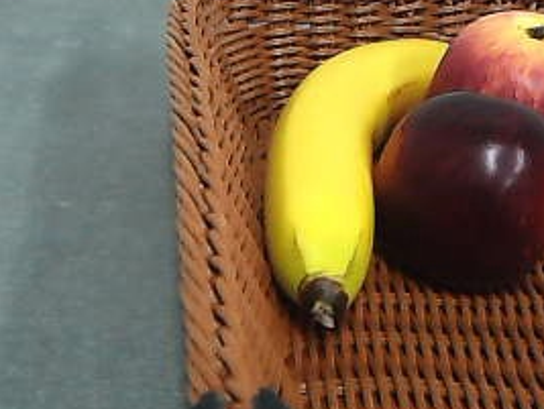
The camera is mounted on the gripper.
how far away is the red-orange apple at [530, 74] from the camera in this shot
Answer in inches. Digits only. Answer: 13.5
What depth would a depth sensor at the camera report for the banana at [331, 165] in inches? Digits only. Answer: 12.7
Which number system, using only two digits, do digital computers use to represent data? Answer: The binary system.
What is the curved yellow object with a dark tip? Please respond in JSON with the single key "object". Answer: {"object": "banana"}
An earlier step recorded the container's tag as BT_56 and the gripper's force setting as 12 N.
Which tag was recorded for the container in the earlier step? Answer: The tag recorded for the container was BT_56.
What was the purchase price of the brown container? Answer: The purchase price cannot be determined from the photo.
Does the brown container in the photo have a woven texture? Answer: Yes, it does.
